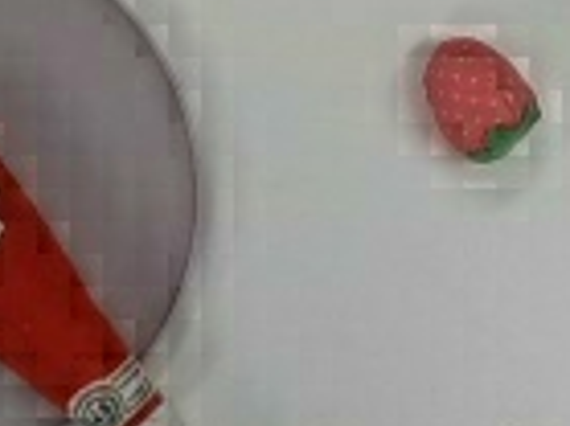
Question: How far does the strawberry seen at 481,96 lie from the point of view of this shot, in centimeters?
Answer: Estimated at 59.0cm.

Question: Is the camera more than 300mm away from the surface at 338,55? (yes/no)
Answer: Yes.

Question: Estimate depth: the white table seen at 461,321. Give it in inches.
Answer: 23.5in, roughly.

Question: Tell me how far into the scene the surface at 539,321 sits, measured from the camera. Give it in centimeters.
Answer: I'd estimate 60.2cm.

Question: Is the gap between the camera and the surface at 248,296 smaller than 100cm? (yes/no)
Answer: Yes.

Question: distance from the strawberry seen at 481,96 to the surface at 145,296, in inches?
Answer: About 7.0in apart.

